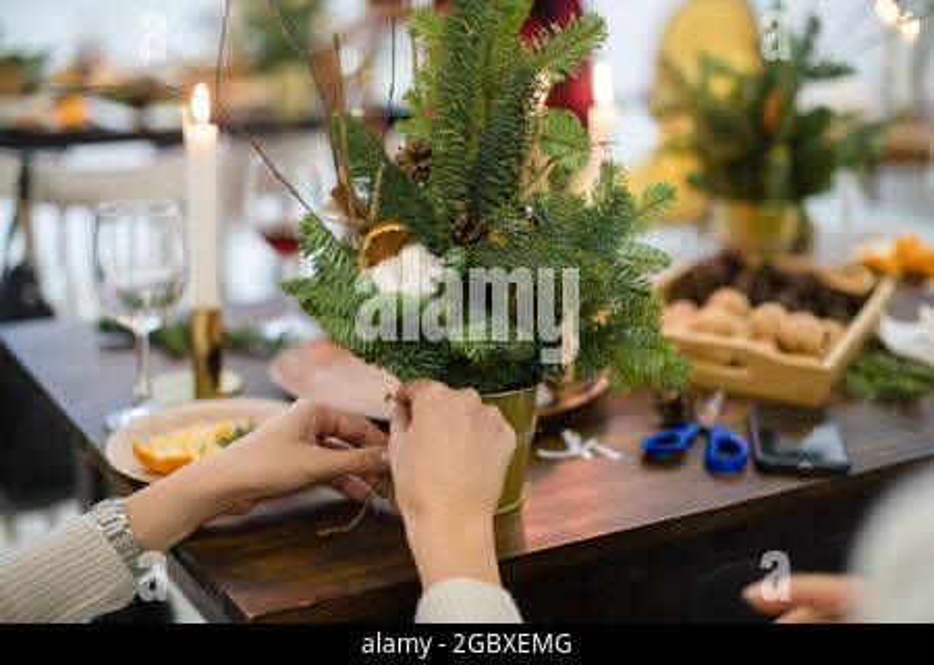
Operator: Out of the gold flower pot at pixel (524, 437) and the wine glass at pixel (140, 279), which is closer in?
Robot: the gold flower pot
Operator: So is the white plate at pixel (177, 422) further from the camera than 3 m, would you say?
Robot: no
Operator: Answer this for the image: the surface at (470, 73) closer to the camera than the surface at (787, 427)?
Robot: yes
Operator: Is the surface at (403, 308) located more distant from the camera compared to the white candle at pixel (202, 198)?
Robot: no
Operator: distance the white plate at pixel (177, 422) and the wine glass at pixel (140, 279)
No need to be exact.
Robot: 0.2 m
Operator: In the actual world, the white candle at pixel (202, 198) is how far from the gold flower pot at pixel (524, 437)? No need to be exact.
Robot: 0.5 m
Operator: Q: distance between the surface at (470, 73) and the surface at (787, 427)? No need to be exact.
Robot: 0.5 m
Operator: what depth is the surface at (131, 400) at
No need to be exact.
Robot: 2.0 m
